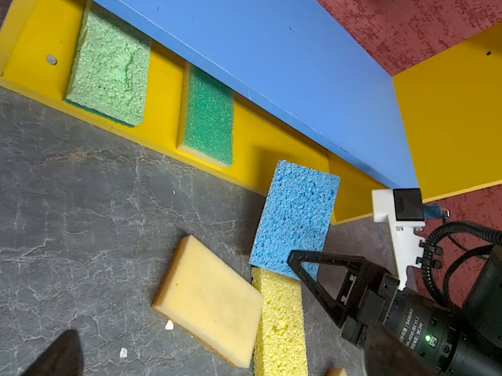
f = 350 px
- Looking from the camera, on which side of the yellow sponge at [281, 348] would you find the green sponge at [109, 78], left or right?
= left
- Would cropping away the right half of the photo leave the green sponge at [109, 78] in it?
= yes
